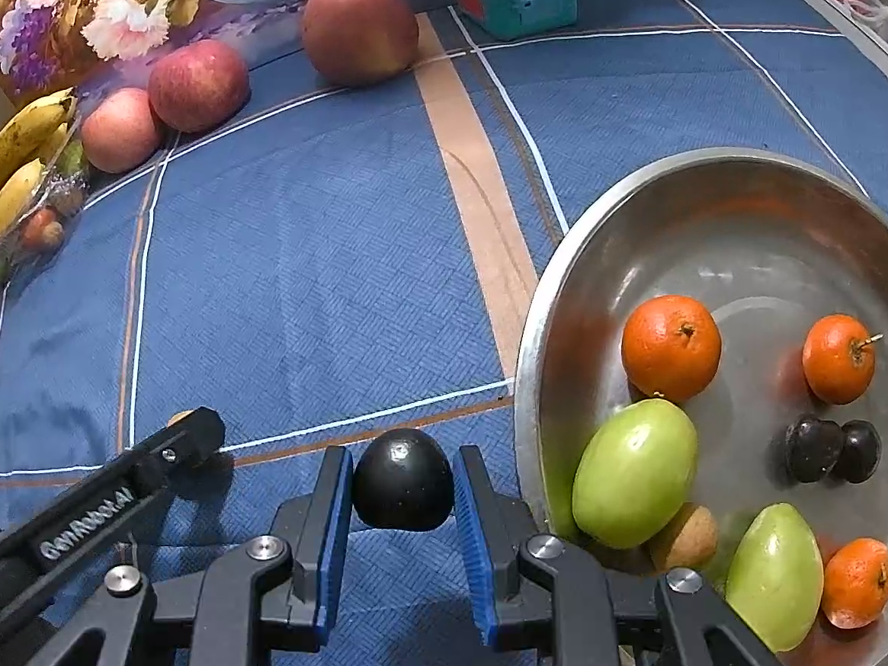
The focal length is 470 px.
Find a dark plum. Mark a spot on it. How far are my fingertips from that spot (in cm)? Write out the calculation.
Where the fingertips would meet: pixel (400, 468), depth ≈ 12.9 cm
Dark plum: pixel (402, 489), depth ≈ 10.9 cm
Ahead = object depth - fingertip depth = 10.9 - 12.9 = -2.0 cm
Right of the fingertips ≈ 0.0 cm
Down from the fingertips ≈ 0.0 cm
Total distance = √(ahead² + right² + down²) = √((-2.0)² + 0.0² + 0.0²) = 2.0 cm
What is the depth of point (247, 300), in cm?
22.5
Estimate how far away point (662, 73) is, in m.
0.221
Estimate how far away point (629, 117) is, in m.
0.211
